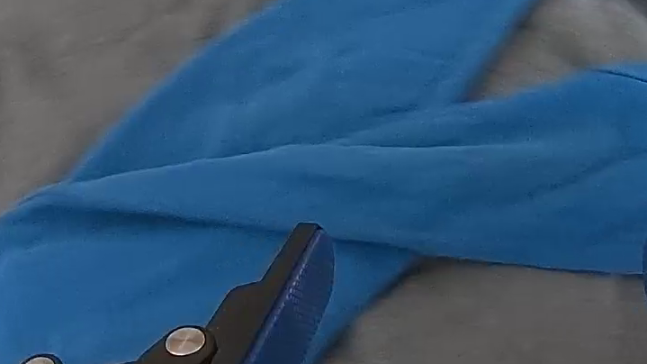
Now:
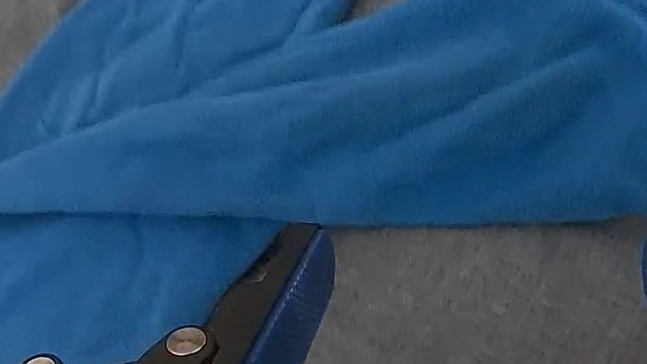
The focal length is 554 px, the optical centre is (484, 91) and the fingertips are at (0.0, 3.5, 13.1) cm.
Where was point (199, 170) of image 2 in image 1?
[360, 205]
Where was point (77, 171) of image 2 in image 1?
[230, 190]
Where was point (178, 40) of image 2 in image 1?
[321, 86]
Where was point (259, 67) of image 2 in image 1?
[403, 125]
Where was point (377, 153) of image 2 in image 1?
[504, 209]
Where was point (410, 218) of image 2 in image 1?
[527, 261]
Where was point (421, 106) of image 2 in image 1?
[540, 176]
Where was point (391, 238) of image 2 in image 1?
[505, 272]
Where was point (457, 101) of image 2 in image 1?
[568, 175]
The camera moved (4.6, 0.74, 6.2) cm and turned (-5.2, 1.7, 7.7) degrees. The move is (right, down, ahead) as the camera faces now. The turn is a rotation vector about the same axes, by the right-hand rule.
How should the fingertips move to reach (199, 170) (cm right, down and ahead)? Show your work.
Match in image 1: (360, 205)
Lens distortion: too large to triangulate
Estimated depth: about 19.3 cm
Right of the camera: about -11.1 cm
Down from the camera: about 3.0 cm
From the fingertips = (right, down, depth) - fingertips = (-11.1, 3.0, 19.3) - (0.0, 3.5, 13.1) = (-11.1, -0.5, 6.2) cm
Would closing now pinch that exact spot? no
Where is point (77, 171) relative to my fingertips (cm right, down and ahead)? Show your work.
Match in image 1: (230, 190)
Lens distortion: too large to triangulate
Estimated depth: about 18.8 cm
Right of the camera: about -17.4 cm
Down from the camera: about 3.4 cm
From the fingertips = (right, down, depth) - fingertips = (-17.4, 3.4, 18.8) - (0.0, 3.5, 13.1) = (-17.4, -0.1, 5.7) cm
Would closing now pinch that exact spot? no
